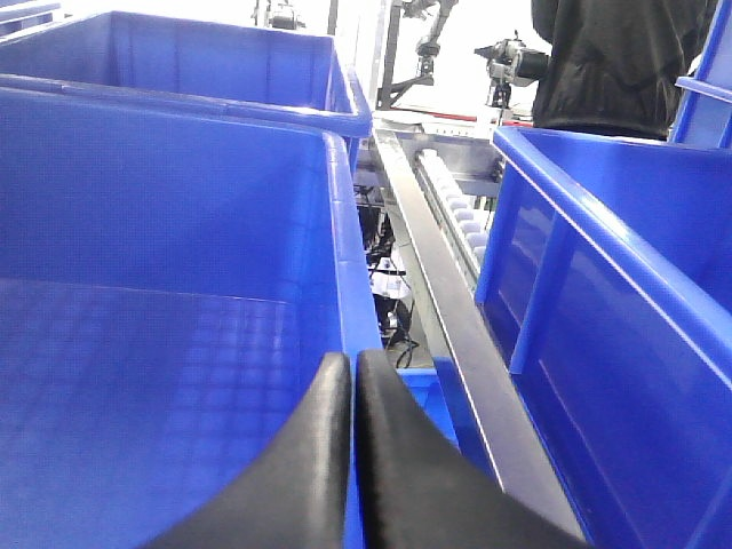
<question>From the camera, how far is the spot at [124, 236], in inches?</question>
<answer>18.1 in</answer>
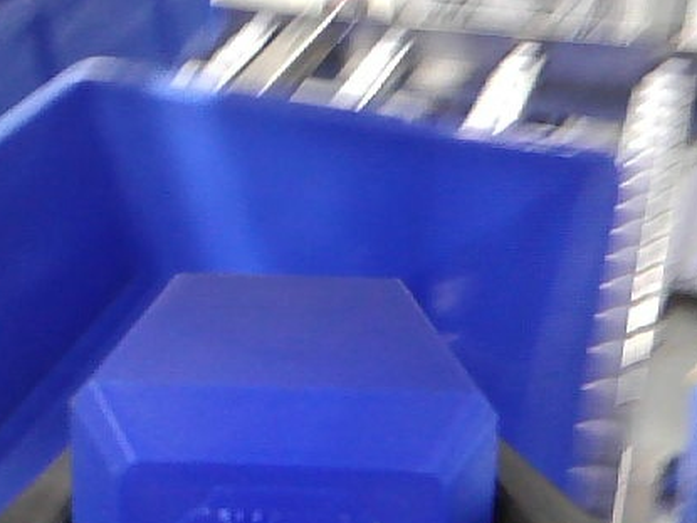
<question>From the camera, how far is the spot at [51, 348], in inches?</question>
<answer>21.6 in</answer>
